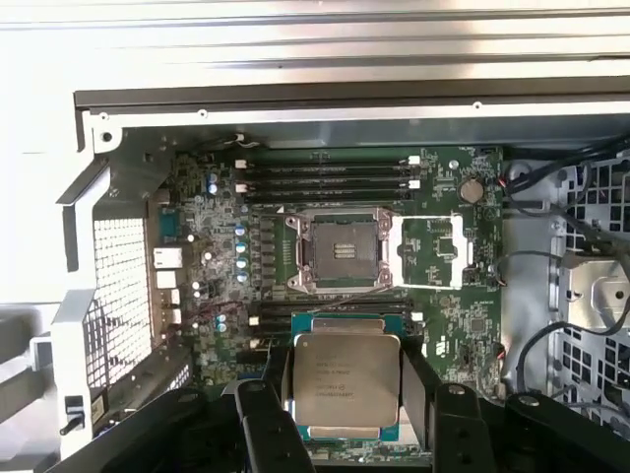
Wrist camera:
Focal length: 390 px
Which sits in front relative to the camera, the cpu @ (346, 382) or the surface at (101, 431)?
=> The cpu @ (346, 382)
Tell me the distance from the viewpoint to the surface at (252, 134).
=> 30 centimetres
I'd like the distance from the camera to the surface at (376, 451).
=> 37 centimetres
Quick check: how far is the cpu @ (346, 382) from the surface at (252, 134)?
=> 21 centimetres
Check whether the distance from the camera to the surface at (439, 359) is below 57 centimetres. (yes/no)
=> Yes
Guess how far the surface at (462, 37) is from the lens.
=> 19 centimetres
